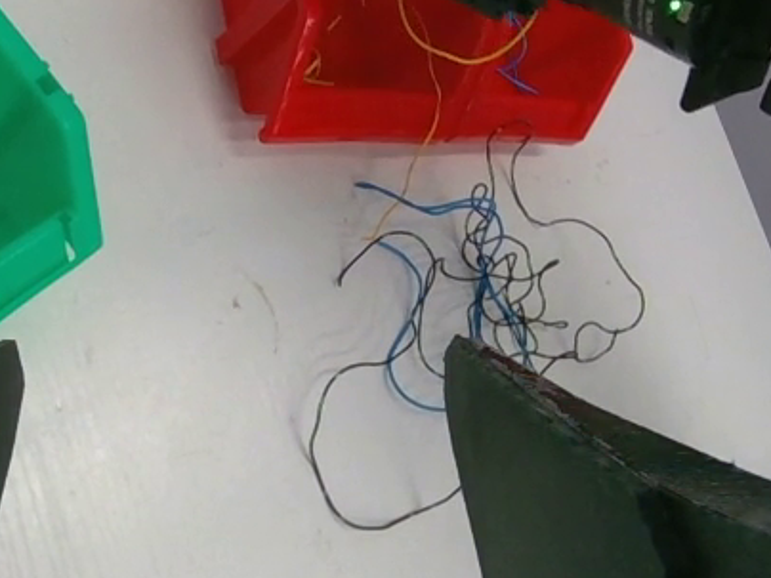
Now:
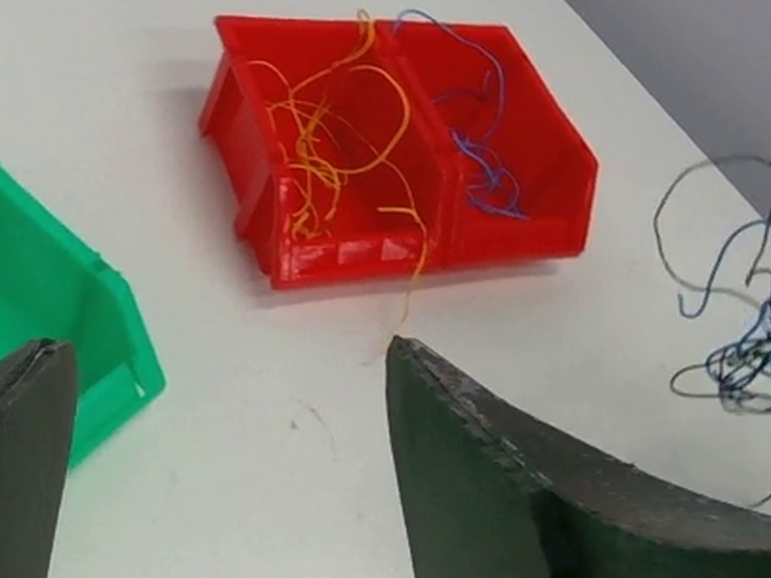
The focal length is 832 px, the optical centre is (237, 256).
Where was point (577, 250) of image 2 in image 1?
[577, 138]
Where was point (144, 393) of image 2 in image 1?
[73, 256]
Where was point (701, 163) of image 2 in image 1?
hidden
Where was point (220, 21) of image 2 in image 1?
out of view
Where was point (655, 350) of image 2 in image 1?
[618, 267]
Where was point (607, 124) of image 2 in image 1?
out of view
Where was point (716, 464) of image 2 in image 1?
[646, 398]
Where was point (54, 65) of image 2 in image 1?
out of view
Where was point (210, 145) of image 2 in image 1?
out of view
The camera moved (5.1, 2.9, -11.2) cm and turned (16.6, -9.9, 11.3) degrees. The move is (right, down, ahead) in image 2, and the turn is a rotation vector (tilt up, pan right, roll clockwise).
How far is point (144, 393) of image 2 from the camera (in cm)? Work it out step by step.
In image 1: (73, 256)
Lens distortion: small
With the camera's turn undone = (73, 256) rotated by (-16.6, 9.9, -11.3) degrees = (242, 520)
Shift in y = 520 - 393 = 127 px
Pixels from centre = 520 - 256 = 264 px
Depth = (focal length * move down - pixels from centre * move ahead) / shift = (832 * 2.9 - 264 * (-11.2)) / 127 = (2412.8 - (-2956.8)) / 127 = 5369.6 / 127 = 42.3 cm
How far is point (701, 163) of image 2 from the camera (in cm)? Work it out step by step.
In image 1: hidden, so can't triangulate
Estimated depth: about 73.2 cm
